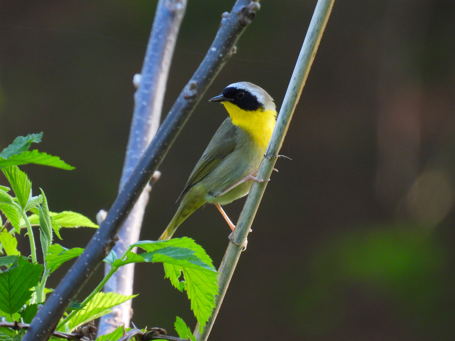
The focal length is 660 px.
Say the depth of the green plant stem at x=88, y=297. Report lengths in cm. About 34.0 centimeters.
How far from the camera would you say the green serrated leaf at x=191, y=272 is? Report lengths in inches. 13.7 inches or so.
